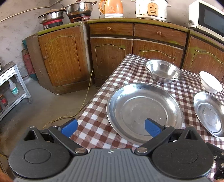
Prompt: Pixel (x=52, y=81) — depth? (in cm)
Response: 92cm.

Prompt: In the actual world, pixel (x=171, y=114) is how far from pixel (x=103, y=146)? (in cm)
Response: 21cm.

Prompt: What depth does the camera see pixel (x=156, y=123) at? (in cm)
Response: 12cm.

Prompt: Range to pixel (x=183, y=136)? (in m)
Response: 0.07m.

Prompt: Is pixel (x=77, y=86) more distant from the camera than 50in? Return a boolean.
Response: False

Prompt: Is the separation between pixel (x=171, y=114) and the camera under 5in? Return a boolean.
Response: False

